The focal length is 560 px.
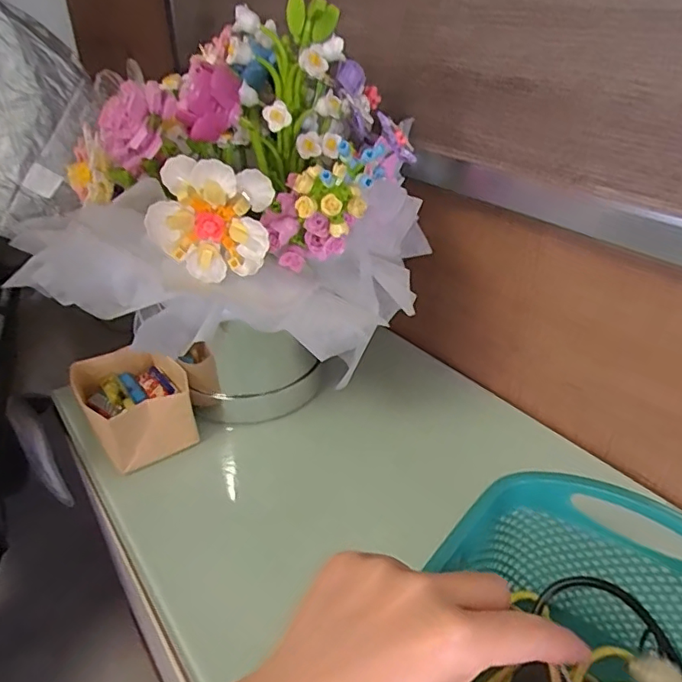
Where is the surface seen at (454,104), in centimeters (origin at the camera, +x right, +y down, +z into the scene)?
(10.6, -22.2, 52.3)

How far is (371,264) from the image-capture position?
0.455 m

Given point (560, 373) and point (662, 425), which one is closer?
point (662, 425)

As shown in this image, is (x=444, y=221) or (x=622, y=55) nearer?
(x=622, y=55)

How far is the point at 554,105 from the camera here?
0.444m

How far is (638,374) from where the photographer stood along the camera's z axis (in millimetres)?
489

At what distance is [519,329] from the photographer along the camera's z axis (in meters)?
0.575

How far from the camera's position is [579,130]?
0.435 m

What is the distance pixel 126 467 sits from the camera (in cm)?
54.6

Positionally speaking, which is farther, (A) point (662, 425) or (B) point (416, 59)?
(B) point (416, 59)

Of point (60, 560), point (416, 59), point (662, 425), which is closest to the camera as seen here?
point (662, 425)

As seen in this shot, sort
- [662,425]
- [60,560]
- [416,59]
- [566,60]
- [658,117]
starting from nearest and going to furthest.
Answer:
[658,117]
[566,60]
[662,425]
[416,59]
[60,560]

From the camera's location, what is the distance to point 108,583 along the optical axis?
0.990 meters

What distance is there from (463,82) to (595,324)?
0.819 feet

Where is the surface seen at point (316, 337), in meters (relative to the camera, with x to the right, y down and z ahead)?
(-0.021, -0.003, 0.474)

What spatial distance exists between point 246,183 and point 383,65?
273 mm

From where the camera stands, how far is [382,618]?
0.690ft

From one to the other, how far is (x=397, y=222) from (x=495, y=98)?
13.7cm

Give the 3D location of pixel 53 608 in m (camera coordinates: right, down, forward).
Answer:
(-0.496, 0.460, 0.979)

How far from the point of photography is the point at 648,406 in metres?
0.491

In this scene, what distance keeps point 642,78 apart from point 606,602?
35.9 cm

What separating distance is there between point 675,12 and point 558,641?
0.378 metres

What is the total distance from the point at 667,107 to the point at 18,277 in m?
0.531
